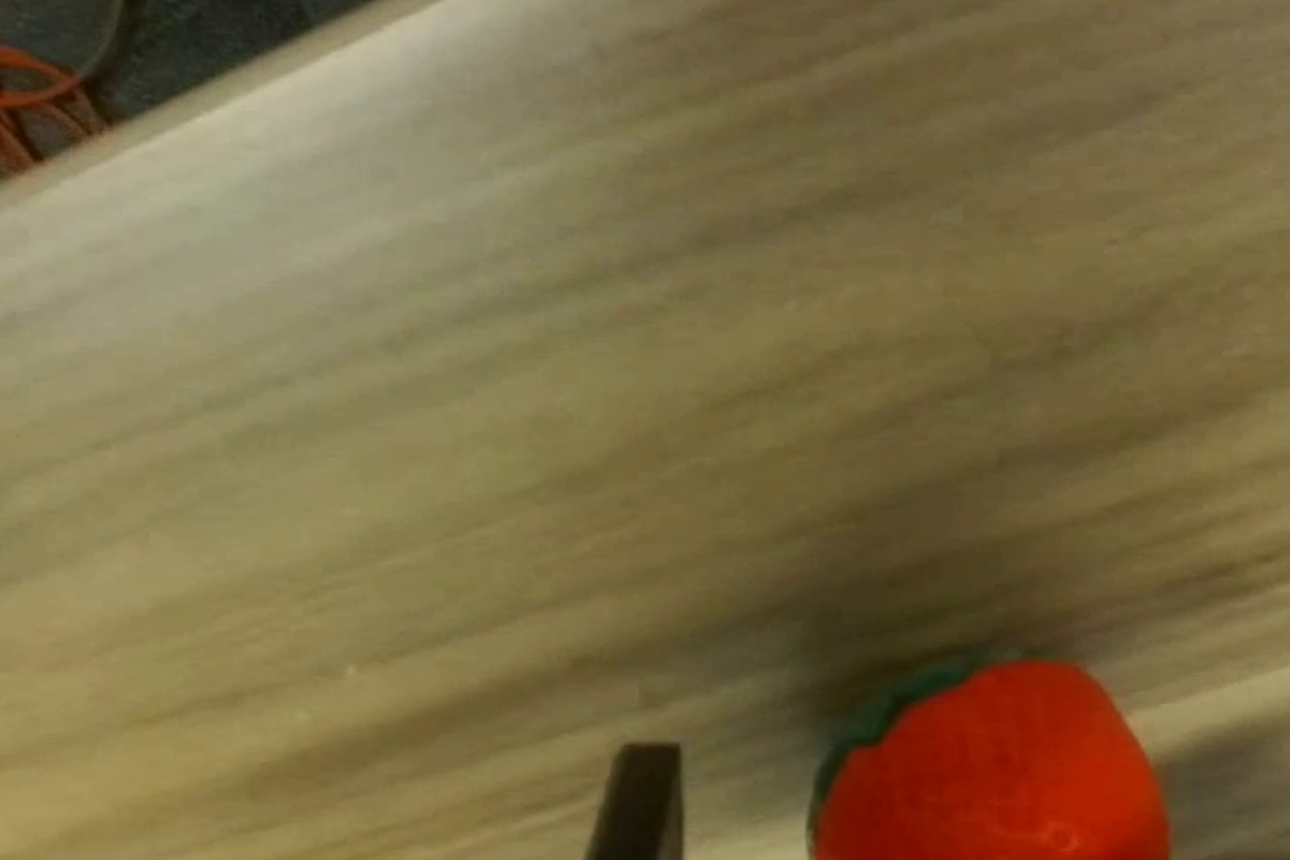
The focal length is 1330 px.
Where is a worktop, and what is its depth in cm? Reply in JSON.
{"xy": [349, 492], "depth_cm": 17.8}
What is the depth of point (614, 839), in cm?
13.2
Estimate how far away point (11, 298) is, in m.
0.17
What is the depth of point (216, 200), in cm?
16.2
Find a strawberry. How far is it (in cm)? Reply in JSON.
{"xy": [1004, 850], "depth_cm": 15.3}
